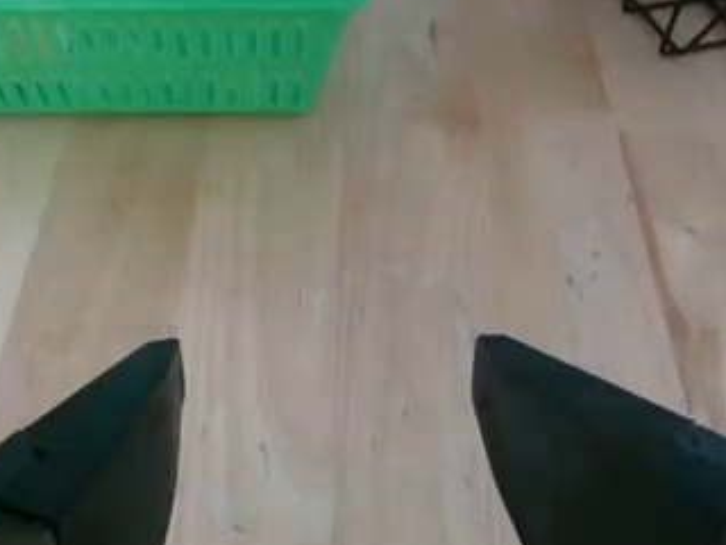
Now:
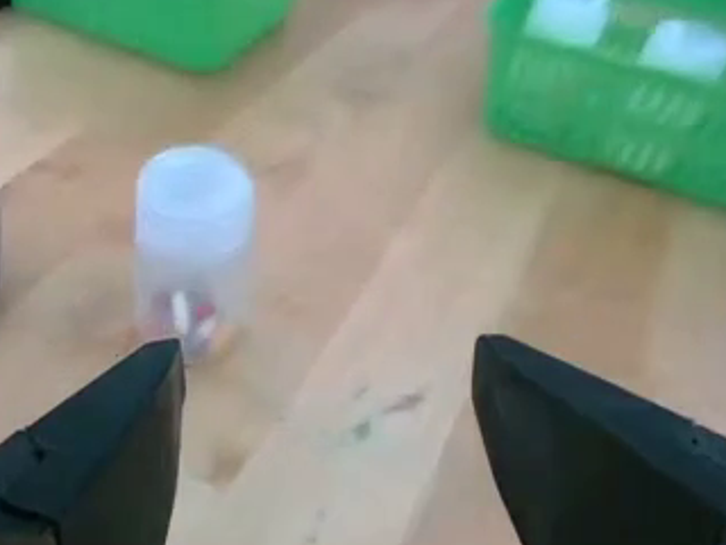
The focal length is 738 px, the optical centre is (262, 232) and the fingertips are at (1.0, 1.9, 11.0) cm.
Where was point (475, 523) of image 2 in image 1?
out of view
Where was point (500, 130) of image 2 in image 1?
out of view
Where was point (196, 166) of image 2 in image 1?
out of view
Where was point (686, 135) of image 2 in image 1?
[189, 60]
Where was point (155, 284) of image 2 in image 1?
out of view
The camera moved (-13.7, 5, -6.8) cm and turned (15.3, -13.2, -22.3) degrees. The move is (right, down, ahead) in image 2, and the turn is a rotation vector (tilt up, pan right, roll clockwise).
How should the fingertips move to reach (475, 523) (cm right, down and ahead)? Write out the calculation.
Same point in image 1: out of view, so can't triangulate
Estimated depth ≈ 19.9 cm
Right of the camera = (x - centre x) · depth / focal length = (475 - 262) · 19.9 / 738 = 5.7 cm
Down from the camera = (y - centre y) · depth / focal length = (523 - 232) · 19.9 / 738 = 7.8 cm
Offset = (right, down, depth) - fingertips = (5.7, 7.8, 19.9) - (1.0, 1.9, 11.0) = (4.7, 5.9, 8.9) cm
If I closed now, would that point be between the fingertips? no
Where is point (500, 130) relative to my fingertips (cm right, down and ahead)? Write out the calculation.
Same point in image 1: out of view, so can't triangulate
Estimated depth ≈ 33.8 cm
Right of the camera = (x - centre x) · depth / focal length = (500 - 262) · 33.8 / 738 = 10.9 cm
Down from the camera = (y - centre y) · depth / focal length = (130 - 232) · 33.8 / 738 = -4.7 cm
Offset = (right, down, depth) - fingertips = (10.9, -4.7, 33.8) - (1.0, 1.9, 11.0) = (9.9, -6.6, 22.8) cm
If I closed now, would that point be between the fingertips? no
